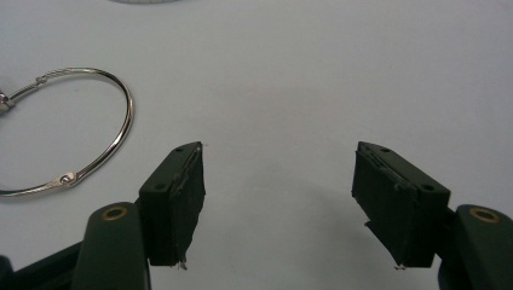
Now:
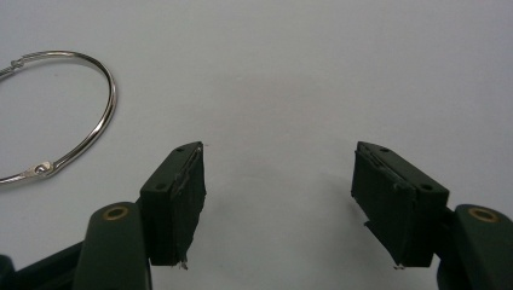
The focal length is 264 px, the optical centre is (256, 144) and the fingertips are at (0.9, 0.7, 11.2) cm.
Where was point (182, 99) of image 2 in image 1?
[194, 112]
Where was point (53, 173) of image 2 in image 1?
[76, 183]
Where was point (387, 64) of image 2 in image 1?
[390, 78]
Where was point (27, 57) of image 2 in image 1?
[49, 74]
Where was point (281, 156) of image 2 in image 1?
[285, 164]
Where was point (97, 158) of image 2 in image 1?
[116, 170]
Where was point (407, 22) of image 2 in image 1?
[409, 39]
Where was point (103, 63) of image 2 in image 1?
[120, 79]
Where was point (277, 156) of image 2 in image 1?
[282, 164]
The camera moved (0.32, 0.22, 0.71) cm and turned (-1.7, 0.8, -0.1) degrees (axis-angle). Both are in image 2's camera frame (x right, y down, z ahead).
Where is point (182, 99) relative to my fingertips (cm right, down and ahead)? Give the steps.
Match in image 1: (194, 112)
Lens distortion: small
Corrected for the turn = (194, 112) rotated by (1.7, -0.8, 0.1) degrees = (190, 104)
Shift in x = 190 − 182 = 8 px, too small to triangulate
Depth ≈ 14.5 cm
Right of the camera = (x − centre x) × depth / focal length = (182 − 256) × 14.5 / 264 = -4.1 cm
Down from the camera = (y − centre y) × depth / focal length = (99 − 144) × 14.5 / 264 = -2.5 cm
Offset = (right, down, depth) − fingertips = (-4.1, -2.5, 14.5) − (0.9, 0.7, 11.2) = (-5.0, -3.2, 3.3) cm
Between the fingers? no
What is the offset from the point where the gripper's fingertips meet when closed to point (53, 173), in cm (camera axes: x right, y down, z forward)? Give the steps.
Match in image 1: (76, 183)
Lens distortion: small
Corrected for the turn = (76, 183) rotated by (1.7, -0.8, 0.1) degrees = (71, 175)
Shift in x = 71 − 53 = 18 px
Pixels from centre = 71 − 256 = -185 px
Depth = (focal length × move right − pixels from centre × move ahead) / shift = (264 × 0.32 − (-185) × 0.71) / 18 = (84.48 − (-131.35)) / 18 = 215.83 / 18 = 12.0 cm
Right of the camera = (x − centre x) × depth / focal length = (53 − 256) × 12.0 / 264 = -9.2 cm
Down from the camera = (y − centre y) × depth / focal length = (173 − 144) × 12.0 / 264 = 1.3 cm
Offset = (right, down, depth) − fingertips = (-9.2, 1.3, 12.0) − (0.9, 0.7, 11.2) = (-10.1, 0.6, 0.8) cm
Between the fingers? no
